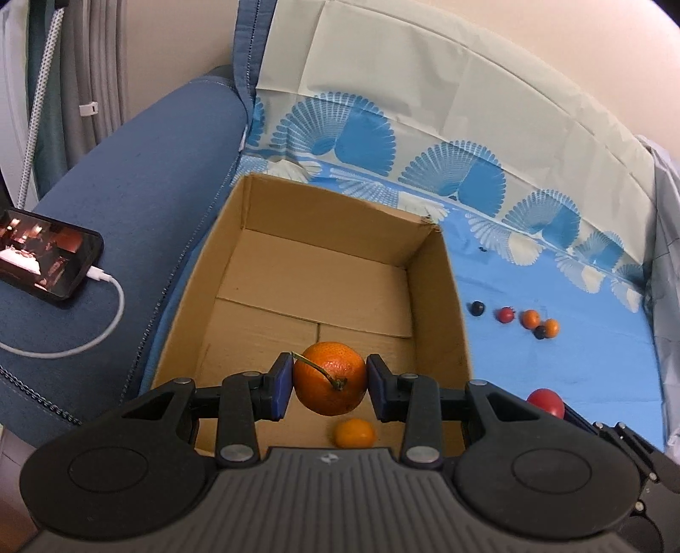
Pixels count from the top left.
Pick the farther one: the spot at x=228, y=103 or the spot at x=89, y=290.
Probably the spot at x=228, y=103.
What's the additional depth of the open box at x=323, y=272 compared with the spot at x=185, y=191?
8.5 centimetres behind.
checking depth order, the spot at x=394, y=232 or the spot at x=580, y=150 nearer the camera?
The spot at x=394, y=232 is closer to the camera.
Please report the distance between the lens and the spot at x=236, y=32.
The camera is 45.1 centimetres from the spot at x=236, y=32.
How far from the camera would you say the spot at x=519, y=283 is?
I'd estimate 59.3 centimetres.
